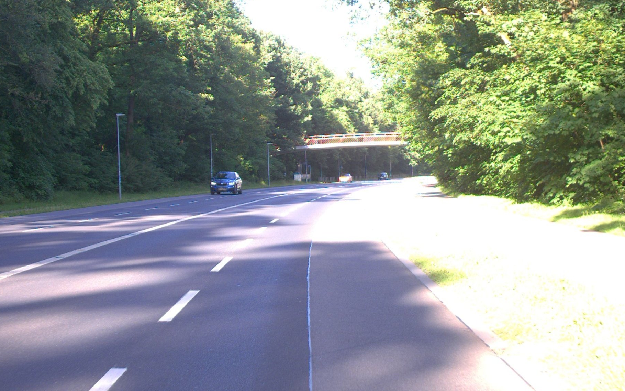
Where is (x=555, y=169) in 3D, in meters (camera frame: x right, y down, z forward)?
(8.59, -0.91, 41.69)

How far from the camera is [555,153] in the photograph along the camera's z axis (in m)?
36.5

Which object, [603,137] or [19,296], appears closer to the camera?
[19,296]

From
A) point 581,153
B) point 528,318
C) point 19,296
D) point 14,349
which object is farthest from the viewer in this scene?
point 581,153

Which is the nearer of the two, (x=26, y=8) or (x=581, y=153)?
(x=581, y=153)

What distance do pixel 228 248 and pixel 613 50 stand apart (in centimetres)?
1491

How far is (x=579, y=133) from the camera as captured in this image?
33596 millimetres

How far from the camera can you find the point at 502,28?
42.8 m

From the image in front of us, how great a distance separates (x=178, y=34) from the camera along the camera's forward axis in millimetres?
78239

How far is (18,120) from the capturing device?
57.0 metres

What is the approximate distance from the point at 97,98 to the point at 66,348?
5531 centimetres

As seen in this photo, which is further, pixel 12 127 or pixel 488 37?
pixel 12 127

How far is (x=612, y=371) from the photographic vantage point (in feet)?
30.2

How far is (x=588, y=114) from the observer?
34.4m

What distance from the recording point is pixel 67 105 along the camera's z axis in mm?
61207

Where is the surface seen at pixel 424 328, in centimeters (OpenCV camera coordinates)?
(115, 136, 1211)

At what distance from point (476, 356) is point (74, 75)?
5394cm

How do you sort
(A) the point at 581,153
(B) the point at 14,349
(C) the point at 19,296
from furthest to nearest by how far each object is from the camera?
(A) the point at 581,153 > (C) the point at 19,296 > (B) the point at 14,349

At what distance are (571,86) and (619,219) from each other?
471 centimetres

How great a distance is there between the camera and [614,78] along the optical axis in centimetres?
3378

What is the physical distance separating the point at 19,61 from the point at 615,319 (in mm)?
45689

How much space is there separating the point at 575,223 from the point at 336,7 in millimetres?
17569

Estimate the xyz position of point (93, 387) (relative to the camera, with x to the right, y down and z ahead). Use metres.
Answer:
(-1.58, 1.38, 8.49)
